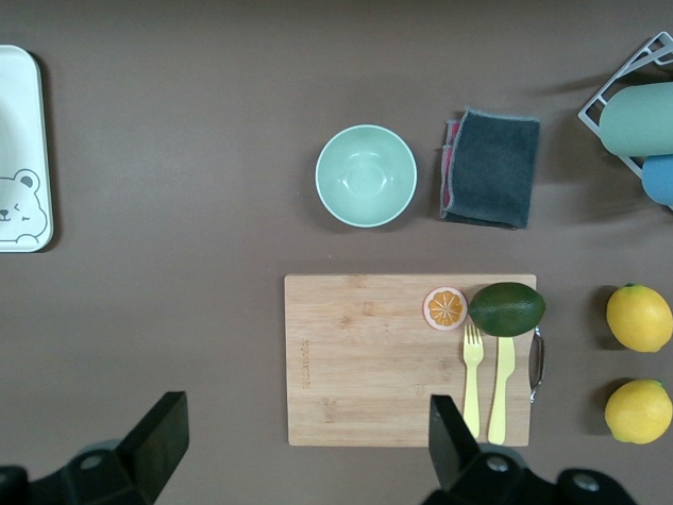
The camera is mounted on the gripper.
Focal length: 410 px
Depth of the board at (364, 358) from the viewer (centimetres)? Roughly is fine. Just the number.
55
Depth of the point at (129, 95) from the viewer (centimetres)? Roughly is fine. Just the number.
54
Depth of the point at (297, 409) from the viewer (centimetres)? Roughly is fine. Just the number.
56
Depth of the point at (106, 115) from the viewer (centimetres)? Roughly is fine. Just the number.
55
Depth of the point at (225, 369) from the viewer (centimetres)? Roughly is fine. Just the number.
57
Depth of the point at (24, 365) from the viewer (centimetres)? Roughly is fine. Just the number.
58
